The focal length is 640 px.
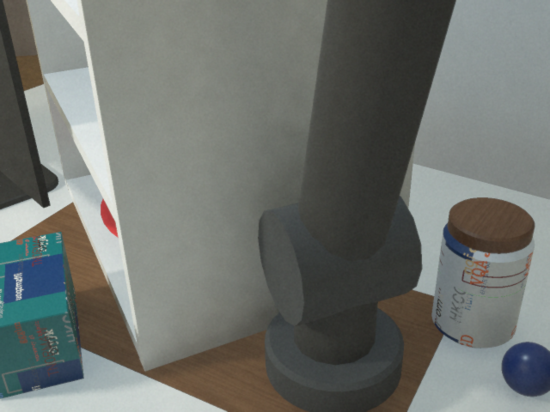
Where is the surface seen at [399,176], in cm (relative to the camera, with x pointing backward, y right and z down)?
(-40.5, 7.9, -1.9)

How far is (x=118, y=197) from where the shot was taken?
465mm

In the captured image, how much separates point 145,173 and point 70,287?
0.619ft

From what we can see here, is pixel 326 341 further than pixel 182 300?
No

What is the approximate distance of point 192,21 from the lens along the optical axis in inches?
16.88

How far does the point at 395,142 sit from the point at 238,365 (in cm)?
27.1

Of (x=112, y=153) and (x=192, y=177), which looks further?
(x=192, y=177)

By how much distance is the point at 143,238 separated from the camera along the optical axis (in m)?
0.49

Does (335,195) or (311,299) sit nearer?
(335,195)

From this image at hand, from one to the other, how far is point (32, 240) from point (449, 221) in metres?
0.38

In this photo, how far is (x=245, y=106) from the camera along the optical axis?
476 mm

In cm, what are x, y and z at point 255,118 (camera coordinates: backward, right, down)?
(-48.5, -1.5, -6.6)

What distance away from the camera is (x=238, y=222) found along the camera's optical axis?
1.715ft

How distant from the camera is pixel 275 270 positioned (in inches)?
19.16

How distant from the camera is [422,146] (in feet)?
3.09

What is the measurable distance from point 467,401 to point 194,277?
243 mm

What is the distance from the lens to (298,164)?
523mm
